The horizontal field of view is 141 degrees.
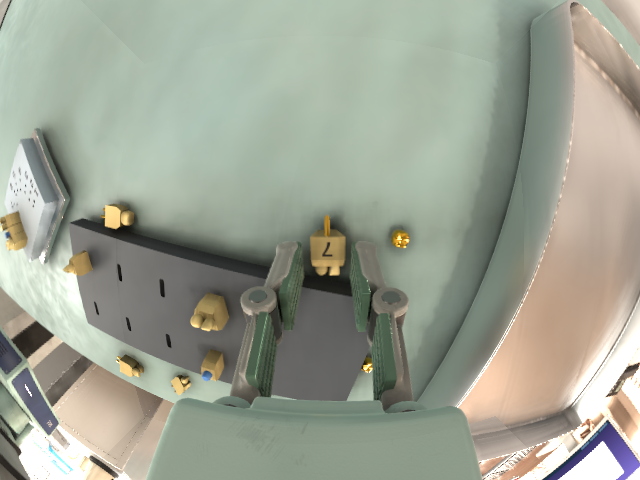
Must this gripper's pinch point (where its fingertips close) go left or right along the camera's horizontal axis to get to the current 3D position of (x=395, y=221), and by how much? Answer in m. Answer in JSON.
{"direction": "right", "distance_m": 0.045}

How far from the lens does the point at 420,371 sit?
198 mm

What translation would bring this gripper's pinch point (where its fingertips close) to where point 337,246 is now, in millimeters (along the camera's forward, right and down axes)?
(14, 7, -15)

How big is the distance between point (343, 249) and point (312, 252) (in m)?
0.018

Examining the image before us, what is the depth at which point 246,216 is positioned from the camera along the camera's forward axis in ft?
0.538

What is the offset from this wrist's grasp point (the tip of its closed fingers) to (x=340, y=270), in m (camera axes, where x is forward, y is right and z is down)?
(0.037, 0.010, 0.002)

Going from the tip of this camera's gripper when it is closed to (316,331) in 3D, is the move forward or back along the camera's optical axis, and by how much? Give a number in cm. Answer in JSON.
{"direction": "forward", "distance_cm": 3.1}

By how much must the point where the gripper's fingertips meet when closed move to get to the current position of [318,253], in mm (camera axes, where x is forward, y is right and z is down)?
(16, -4, -11)

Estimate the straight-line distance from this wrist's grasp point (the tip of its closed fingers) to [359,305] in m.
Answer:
0.032

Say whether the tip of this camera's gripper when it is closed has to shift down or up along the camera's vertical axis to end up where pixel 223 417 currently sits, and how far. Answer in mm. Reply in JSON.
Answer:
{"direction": "down", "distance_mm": 21}

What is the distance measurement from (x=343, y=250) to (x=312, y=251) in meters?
0.018

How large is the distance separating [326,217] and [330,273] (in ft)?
0.123

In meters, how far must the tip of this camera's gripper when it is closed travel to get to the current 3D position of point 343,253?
0.022

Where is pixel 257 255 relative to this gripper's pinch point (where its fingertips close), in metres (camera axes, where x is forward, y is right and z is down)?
(0.037, -0.045, -0.008)

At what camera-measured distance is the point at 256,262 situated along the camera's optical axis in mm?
173

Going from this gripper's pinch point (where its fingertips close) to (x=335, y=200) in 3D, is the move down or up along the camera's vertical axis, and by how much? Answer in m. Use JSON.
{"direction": "up", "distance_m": 0.043}

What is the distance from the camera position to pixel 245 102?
14.2 cm

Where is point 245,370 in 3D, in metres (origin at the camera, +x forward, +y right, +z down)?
(0.072, -0.023, 0.041)

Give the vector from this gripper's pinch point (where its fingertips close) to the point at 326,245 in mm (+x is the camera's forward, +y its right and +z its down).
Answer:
(14, 0, -15)

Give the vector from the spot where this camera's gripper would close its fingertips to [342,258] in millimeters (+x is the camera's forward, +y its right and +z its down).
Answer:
(17, 10, -8)
